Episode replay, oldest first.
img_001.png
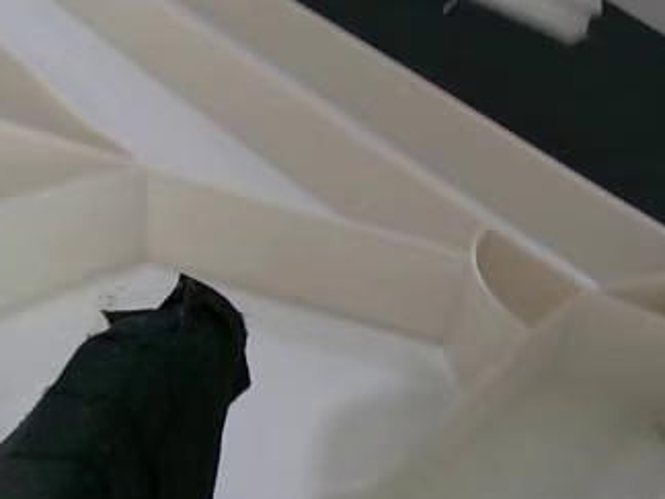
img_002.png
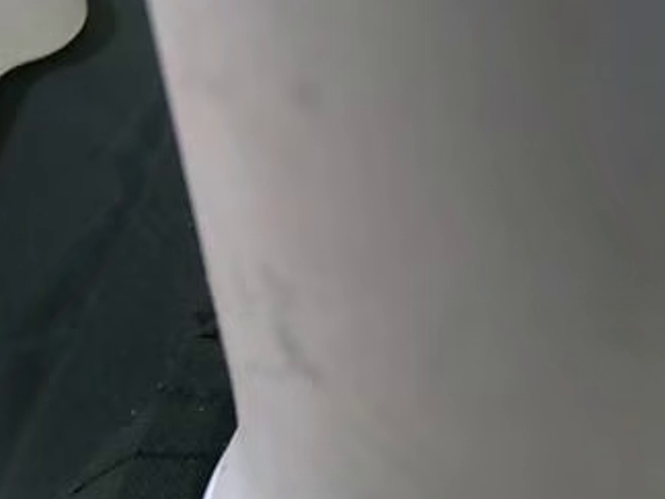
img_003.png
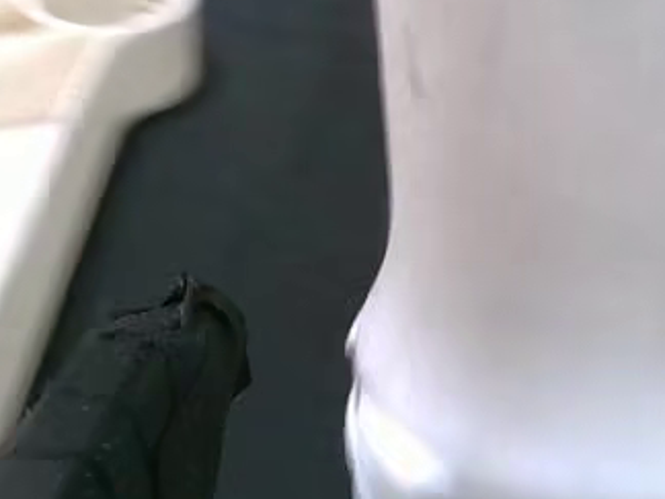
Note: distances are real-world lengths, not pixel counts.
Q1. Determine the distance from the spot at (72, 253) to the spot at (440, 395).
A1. Somewhere around 183 millimeters.

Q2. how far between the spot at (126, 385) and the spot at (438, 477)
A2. 28 millimeters or so.

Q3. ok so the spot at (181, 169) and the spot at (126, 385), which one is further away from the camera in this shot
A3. The more distant is the spot at (181, 169).

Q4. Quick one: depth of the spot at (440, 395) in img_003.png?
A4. 65 millimeters, roughly.

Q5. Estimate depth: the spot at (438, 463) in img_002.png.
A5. It's roughly 62 millimeters from the lens.

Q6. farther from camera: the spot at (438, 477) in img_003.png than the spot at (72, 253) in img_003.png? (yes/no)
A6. No

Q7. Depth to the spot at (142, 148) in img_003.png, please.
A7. About 261 millimeters.

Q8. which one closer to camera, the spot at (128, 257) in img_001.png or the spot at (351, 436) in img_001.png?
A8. The spot at (351, 436) in img_001.png is the nearer one.

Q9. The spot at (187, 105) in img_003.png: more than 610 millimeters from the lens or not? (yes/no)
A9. No

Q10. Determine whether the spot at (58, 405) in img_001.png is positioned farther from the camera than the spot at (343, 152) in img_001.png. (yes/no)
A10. No

